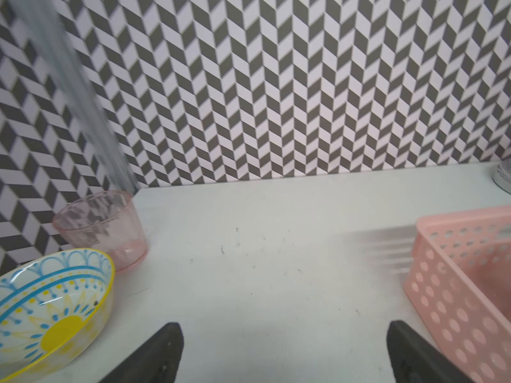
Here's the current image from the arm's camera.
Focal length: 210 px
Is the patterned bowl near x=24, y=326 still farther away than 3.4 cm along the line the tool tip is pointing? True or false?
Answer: true
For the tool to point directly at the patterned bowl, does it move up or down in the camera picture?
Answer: down
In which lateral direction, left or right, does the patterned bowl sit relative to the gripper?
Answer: left
